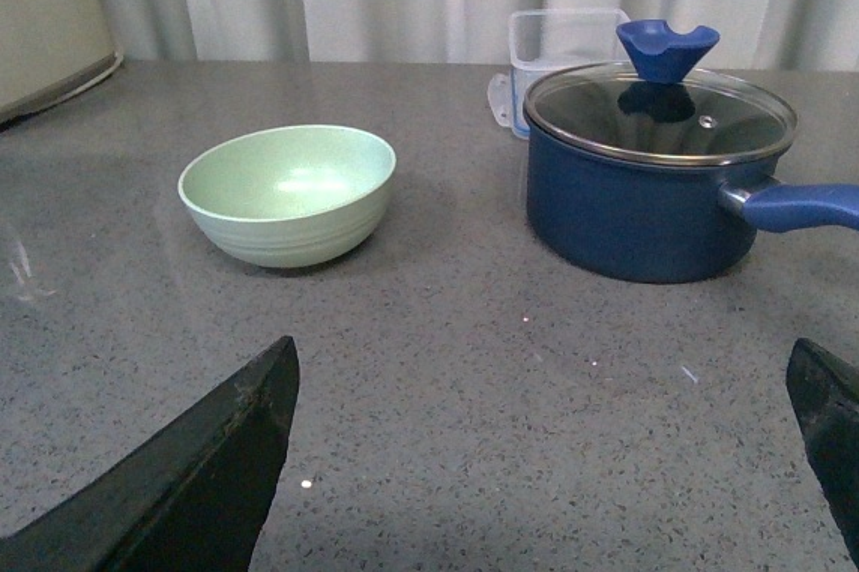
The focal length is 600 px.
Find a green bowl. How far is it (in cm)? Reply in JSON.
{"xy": [289, 195], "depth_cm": 42.8}
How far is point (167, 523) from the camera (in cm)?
6.6
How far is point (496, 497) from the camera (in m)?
0.242
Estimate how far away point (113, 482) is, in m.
0.067
